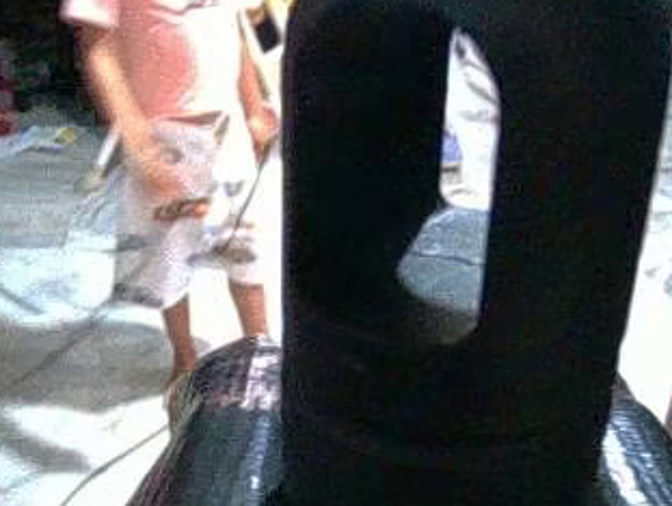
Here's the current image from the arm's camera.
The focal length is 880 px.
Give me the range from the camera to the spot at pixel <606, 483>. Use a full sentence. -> The spot at pixel <606, 483> appears at a camera distance of 0.06 m.
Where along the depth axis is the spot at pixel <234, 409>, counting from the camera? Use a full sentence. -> The camera sees the spot at pixel <234, 409> at a depth of 0.07 m.
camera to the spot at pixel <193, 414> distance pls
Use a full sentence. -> Seen from the camera, the spot at pixel <193, 414> lies at a depth of 0.07 m.
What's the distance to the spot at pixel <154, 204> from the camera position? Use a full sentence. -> Along the camera's viewing axis, the spot at pixel <154, 204> is 1.34 m out.
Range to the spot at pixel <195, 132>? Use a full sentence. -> From the viewpoint of this photo, the spot at pixel <195, 132> is 1.30 m away.
